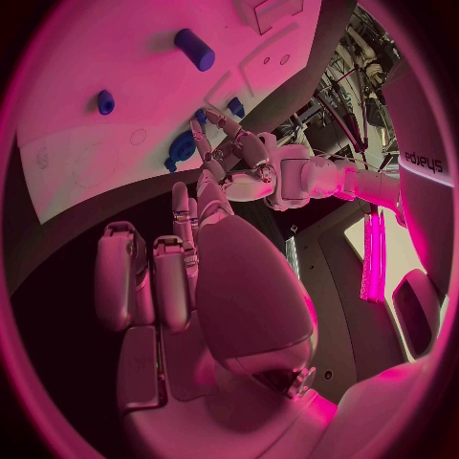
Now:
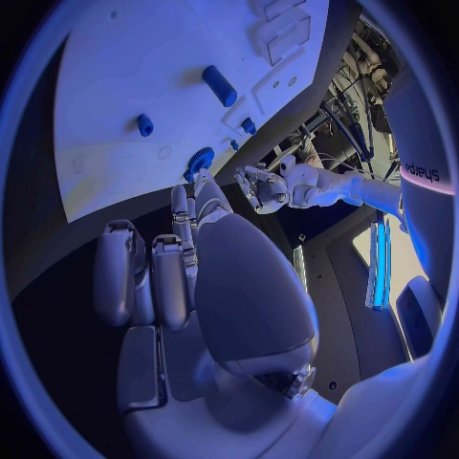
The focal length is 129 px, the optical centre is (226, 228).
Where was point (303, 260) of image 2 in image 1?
[295, 251]
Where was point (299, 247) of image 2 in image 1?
[291, 238]
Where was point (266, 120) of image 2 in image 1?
[256, 102]
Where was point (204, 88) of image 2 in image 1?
[178, 56]
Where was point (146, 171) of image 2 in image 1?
[119, 160]
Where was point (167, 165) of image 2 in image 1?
[144, 152]
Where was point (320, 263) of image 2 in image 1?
[313, 254]
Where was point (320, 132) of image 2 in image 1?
[313, 123]
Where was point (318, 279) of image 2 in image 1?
[311, 270]
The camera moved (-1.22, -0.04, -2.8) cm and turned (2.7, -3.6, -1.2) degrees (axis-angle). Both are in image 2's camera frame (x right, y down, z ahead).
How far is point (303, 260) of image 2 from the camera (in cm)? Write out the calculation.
Same point in image 1: (295, 251)
Lens distortion: too large to triangulate
Estimated depth ≈ 232.8 cm
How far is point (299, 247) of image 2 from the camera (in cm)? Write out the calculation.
Same point in image 1: (291, 238)
Lens distortion: too large to triangulate
Estimated depth ≈ 265.0 cm
